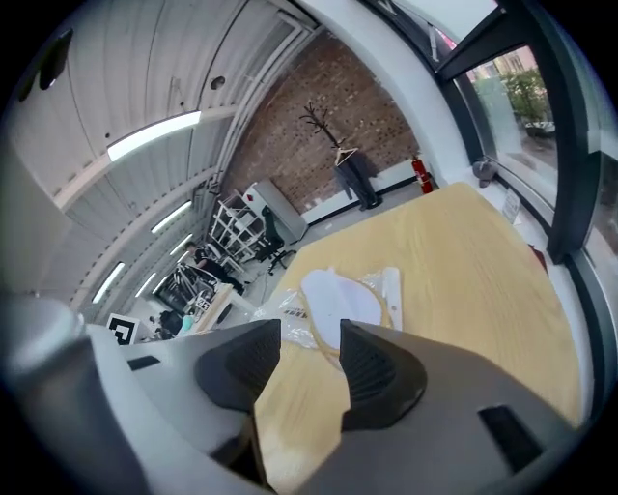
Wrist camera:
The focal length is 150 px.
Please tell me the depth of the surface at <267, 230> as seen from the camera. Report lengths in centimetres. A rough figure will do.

Roughly 269 cm from the viewpoint.

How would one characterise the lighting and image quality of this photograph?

Brightly lit, with strong fisheye distortion and slight softness

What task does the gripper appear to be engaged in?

Reaching toward items on a table

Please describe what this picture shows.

A two-fingered gripper is positioned over a light wooden table holding a white flat item and clear plastic packaging, in a room with a brick wall, large windows and ceiling lights.

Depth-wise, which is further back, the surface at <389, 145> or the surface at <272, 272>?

That would be the surface at <272, 272>.

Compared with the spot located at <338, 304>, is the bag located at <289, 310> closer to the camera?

no

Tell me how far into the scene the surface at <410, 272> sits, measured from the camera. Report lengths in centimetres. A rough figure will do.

21 cm or so.

